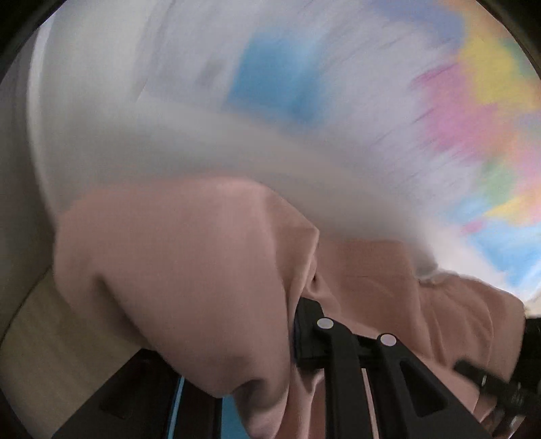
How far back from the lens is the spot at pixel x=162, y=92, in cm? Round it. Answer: 21
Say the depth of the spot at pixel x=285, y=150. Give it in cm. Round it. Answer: 23
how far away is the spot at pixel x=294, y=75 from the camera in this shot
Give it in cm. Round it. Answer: 17
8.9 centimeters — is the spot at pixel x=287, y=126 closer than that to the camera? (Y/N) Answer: N
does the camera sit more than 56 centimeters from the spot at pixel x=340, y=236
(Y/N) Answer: N
